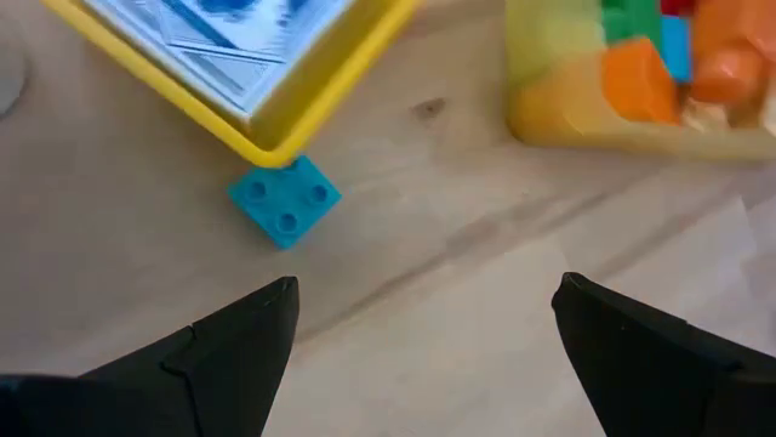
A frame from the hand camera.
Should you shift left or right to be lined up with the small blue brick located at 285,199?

left

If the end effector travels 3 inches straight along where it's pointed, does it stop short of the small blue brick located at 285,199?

No.

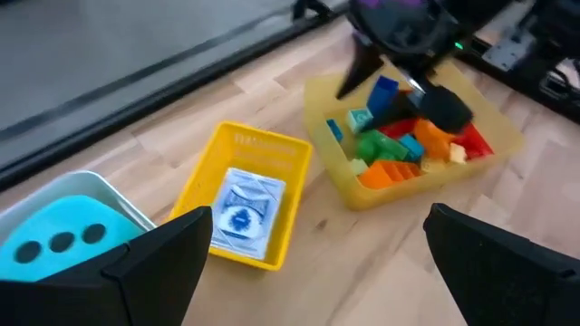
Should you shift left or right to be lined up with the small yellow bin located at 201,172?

left

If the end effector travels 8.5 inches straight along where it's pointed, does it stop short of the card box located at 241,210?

No.

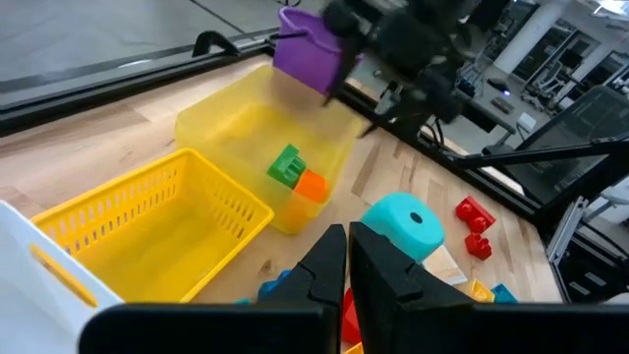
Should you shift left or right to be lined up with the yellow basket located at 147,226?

left

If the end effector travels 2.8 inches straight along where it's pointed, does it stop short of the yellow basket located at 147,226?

Yes.

